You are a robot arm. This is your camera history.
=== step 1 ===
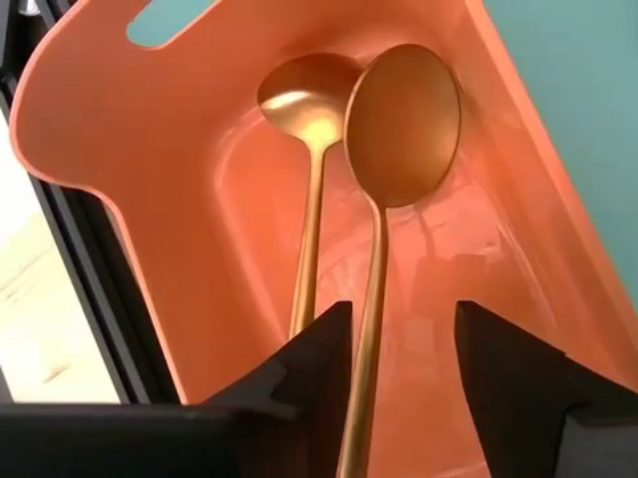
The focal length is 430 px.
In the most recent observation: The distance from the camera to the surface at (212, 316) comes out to 0.190 meters.
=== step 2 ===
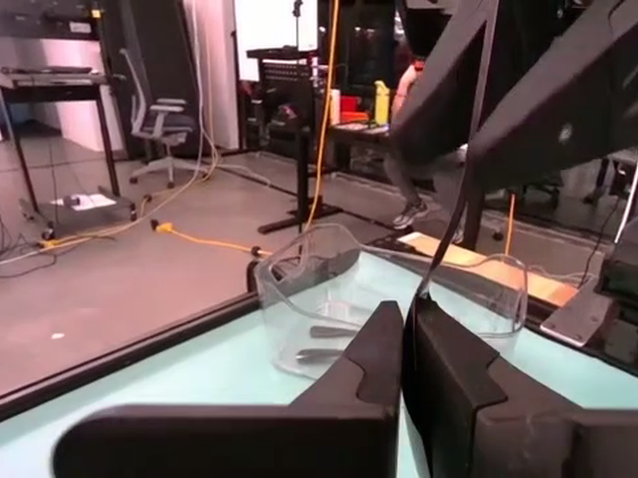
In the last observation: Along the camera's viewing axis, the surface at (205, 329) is 0.515 meters out.
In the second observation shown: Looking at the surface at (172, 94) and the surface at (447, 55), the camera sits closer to the surface at (447, 55).
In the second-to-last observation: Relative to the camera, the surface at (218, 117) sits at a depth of 0.200 meters.
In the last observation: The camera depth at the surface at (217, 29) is 3.962 meters.
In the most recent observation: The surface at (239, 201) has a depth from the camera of 3.526 meters.
